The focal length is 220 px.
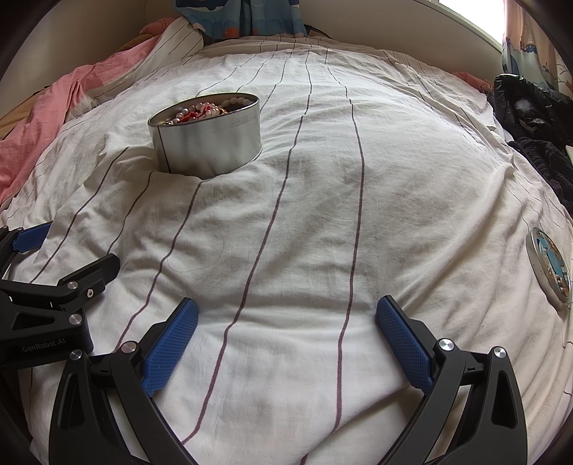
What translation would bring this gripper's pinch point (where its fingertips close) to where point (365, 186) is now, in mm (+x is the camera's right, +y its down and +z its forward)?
(52, -72, 11)

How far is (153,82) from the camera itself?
0.379m

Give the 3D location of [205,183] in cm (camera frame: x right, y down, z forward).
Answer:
(-5.5, -3.8, 13.8)

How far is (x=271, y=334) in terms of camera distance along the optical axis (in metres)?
0.096

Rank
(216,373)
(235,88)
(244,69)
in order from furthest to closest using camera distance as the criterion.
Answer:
1. (244,69)
2. (235,88)
3. (216,373)

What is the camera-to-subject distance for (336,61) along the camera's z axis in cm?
47.1

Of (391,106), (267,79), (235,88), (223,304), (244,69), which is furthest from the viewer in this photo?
(244,69)

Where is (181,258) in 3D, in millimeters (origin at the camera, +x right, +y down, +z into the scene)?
(-62, 11, 118)

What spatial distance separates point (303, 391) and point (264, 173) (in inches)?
5.32

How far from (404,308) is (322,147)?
0.129 meters

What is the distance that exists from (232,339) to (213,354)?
0.012 m

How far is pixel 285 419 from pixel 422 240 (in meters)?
0.124

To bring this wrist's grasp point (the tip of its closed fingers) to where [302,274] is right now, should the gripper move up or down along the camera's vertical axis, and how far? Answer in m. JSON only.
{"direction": "up", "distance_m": 0.018}

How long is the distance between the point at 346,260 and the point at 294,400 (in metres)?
0.077

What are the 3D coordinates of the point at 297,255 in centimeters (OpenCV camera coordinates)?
(0.5, 0.8, 12.0)

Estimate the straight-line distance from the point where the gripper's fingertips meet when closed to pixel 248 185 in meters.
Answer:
0.079

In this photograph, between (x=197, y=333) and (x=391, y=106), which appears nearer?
(x=197, y=333)

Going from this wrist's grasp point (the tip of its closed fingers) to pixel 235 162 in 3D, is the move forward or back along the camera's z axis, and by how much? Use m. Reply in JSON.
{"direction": "forward", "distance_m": 0.031}

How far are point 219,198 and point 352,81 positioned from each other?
42.4 centimetres

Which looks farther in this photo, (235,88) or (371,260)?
(235,88)

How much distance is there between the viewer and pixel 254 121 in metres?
0.153

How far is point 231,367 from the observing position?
8.4cm

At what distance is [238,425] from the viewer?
0.063 m

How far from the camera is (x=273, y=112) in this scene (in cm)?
22.4

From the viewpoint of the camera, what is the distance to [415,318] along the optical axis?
9.3 cm

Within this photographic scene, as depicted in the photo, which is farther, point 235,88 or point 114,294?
point 235,88

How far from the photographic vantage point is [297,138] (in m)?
0.181
